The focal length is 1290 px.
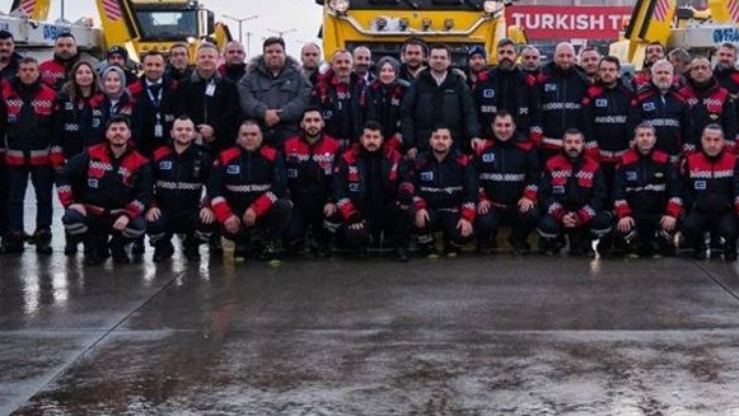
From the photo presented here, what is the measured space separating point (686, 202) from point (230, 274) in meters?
3.89

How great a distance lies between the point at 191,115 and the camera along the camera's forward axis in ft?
38.6

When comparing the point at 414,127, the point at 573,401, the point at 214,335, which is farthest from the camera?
the point at 414,127

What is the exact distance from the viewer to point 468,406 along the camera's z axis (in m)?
6.21

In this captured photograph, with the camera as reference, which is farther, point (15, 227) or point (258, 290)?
point (15, 227)

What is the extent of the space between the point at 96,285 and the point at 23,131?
7.52 ft

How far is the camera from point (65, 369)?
7.18 metres

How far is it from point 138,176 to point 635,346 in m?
5.16

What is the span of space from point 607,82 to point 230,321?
15.2ft

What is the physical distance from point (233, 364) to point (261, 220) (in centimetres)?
398

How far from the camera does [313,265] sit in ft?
35.6

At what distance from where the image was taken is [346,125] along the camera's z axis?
38.3 feet

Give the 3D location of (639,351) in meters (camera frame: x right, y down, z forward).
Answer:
(1.53, 0.82, 7.29)

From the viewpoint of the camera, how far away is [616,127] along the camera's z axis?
11411 millimetres

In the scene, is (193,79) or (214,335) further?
(193,79)

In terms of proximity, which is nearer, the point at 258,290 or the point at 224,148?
the point at 258,290

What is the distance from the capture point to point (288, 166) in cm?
1126

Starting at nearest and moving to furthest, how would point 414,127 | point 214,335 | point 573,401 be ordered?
point 573,401 < point 214,335 < point 414,127

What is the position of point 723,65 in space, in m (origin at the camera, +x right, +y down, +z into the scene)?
(3.23, -1.30, 11.54)

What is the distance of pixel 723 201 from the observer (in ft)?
35.1

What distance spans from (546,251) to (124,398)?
5579 mm

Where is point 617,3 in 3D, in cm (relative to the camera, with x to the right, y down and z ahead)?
(833, -689, 4271)

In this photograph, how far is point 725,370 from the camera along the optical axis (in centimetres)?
678
